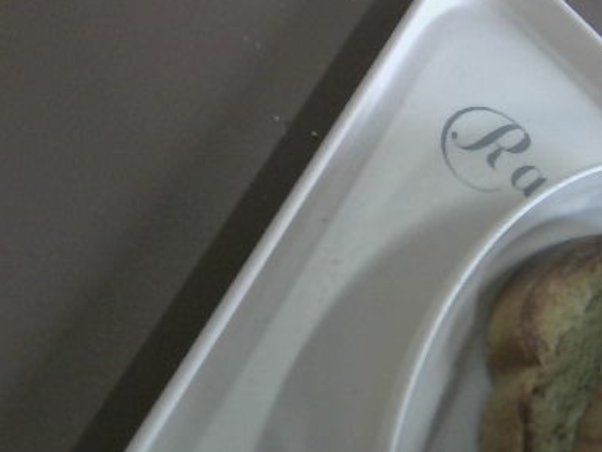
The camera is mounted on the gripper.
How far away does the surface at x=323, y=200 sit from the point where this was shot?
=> The depth is 0.185 m.
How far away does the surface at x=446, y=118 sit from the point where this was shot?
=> The depth is 0.206 m.
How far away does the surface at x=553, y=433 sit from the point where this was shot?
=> The depth is 0.174 m.
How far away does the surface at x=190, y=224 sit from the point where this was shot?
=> The depth is 0.173 m.
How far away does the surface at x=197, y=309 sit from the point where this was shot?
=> The depth is 0.171 m.
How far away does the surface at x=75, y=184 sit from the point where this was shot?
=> The depth is 0.164 m.
